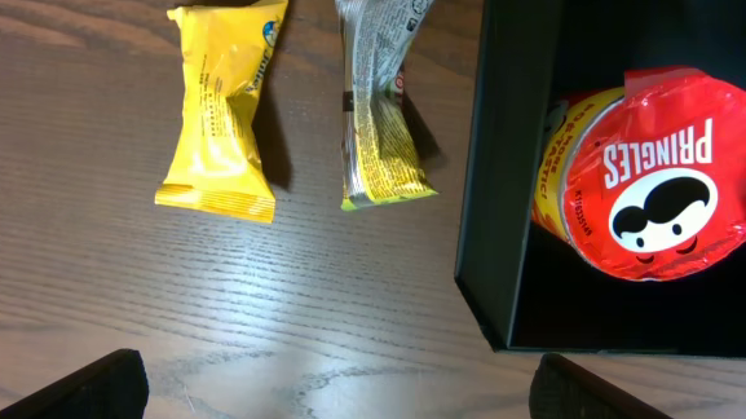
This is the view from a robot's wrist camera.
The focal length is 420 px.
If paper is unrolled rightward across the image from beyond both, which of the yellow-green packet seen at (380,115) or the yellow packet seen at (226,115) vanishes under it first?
the yellow packet

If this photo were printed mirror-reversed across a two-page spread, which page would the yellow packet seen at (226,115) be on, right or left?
right

